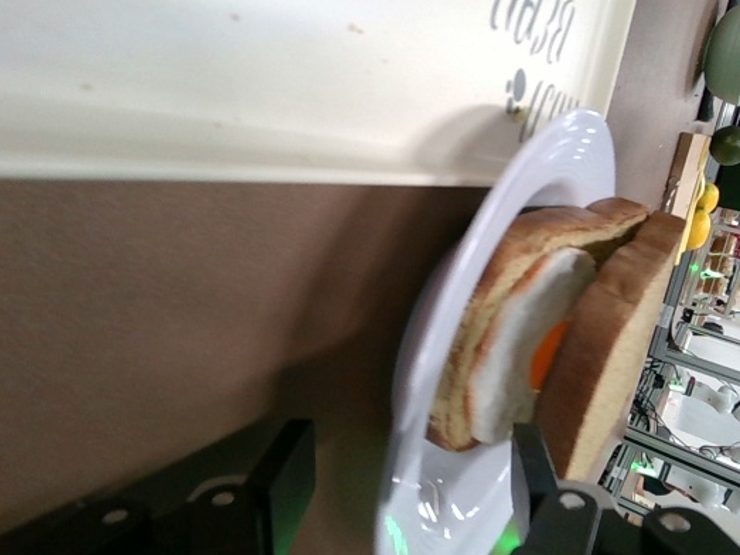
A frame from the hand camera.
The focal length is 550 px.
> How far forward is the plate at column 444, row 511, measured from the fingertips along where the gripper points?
0.059 m
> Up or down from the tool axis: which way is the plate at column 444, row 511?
down
